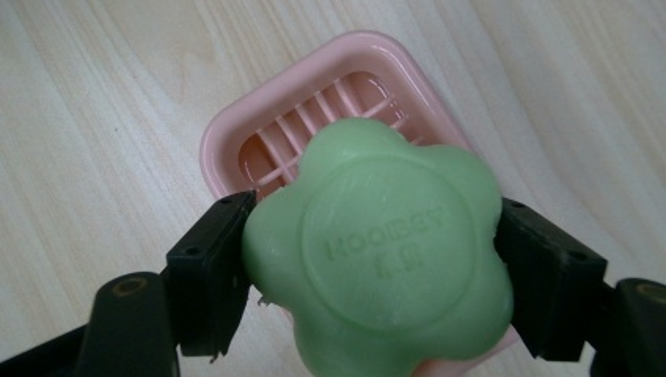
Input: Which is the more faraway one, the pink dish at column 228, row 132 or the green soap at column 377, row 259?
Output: The pink dish.
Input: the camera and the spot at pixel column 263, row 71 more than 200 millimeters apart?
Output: No.
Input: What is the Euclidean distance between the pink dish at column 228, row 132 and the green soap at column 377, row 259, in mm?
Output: 77 millimeters.
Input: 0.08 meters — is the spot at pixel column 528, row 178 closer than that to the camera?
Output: No.
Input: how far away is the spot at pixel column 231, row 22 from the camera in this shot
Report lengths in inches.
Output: 6.0 inches.
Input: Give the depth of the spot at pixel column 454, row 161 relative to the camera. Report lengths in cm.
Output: 7.8 centimeters.
